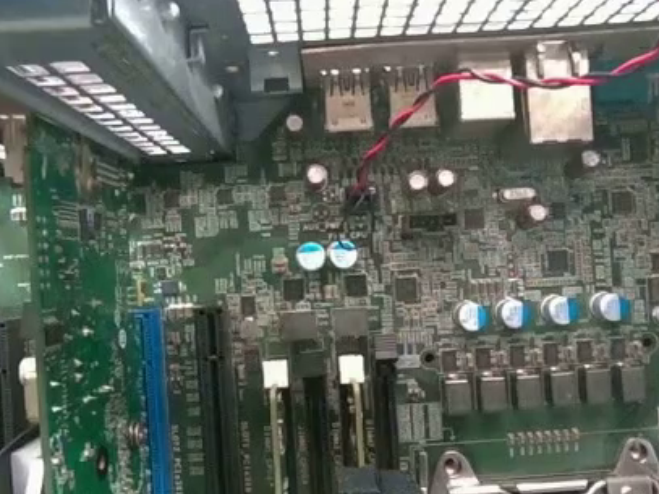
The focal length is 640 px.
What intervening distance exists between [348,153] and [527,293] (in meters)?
0.068

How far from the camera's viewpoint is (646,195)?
193 mm

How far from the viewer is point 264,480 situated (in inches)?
7.46

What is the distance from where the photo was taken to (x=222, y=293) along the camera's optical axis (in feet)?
0.628

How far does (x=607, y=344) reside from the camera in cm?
19.1

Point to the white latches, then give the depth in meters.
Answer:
(352, 368), 0.170 meters

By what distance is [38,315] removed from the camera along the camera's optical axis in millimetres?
121

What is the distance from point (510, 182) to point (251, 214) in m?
0.078

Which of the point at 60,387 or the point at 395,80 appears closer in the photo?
the point at 60,387

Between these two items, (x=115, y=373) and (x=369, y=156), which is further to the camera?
(x=369, y=156)

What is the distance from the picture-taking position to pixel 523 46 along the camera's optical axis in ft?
0.530

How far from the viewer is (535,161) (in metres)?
0.193

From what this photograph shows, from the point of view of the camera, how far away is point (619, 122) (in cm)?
19.3

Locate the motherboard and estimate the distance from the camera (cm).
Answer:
(548, 259), 19.2 cm

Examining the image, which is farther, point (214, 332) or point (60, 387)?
point (214, 332)

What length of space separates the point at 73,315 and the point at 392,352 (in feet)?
0.266

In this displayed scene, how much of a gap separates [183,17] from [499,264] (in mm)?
114

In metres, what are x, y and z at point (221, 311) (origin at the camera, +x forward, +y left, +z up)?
(0.185, 0.031, -0.019)

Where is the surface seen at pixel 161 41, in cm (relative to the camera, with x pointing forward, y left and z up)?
(11.1, 2.9, 3.6)
